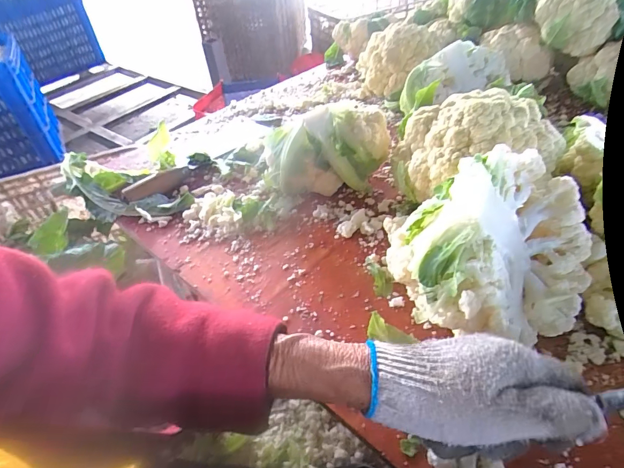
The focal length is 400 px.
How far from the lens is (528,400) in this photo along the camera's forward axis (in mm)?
221

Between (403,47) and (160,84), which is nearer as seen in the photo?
(403,47)

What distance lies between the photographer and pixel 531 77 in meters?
0.64

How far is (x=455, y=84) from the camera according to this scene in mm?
538

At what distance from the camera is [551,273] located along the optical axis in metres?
0.33

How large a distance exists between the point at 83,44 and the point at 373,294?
1.77 metres

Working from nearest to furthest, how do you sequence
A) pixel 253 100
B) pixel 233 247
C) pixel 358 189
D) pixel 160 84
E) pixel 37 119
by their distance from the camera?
pixel 233 247 → pixel 358 189 → pixel 253 100 → pixel 37 119 → pixel 160 84

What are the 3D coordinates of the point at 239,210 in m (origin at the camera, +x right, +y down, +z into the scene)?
(-0.090, -0.029, 0.490)

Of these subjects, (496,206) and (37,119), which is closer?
(496,206)

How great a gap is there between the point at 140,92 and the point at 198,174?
1205 millimetres

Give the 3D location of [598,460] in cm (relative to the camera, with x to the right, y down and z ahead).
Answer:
(20.1, 15.9, 27.8)

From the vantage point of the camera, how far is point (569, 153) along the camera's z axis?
44.8 cm

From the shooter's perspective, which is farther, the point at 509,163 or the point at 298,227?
the point at 298,227

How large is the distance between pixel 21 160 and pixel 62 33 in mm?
784

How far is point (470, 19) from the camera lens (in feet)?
2.30

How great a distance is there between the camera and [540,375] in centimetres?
23.4

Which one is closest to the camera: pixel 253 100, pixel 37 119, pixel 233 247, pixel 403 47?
pixel 233 247

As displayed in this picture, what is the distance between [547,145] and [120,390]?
0.44 metres

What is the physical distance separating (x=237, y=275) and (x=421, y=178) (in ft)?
0.73

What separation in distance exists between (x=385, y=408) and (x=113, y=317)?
19.3 centimetres

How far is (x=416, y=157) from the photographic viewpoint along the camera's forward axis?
1.388ft

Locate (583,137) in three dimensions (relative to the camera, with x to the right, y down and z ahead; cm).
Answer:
(29.2, -10.4, 42.7)

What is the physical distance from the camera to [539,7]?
60.0 cm
